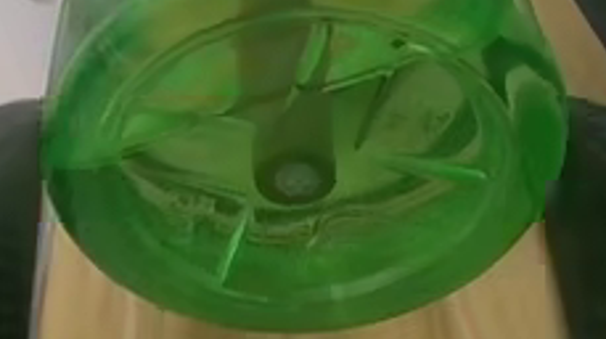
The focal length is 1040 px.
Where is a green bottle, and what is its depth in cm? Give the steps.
Location: (303, 133)
Endpoints: (54, 70), (554, 70)
Size in pixels = 554 − 54 = 500 px
Actual size ≈ 4.2 cm
Depth = focal length × actual size ÷ size in pixels = 1040 × 4.2 ÷ 500 = 8.7 cm
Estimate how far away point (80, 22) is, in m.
0.092
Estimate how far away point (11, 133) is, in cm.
8.9
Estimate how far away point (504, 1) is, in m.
0.087
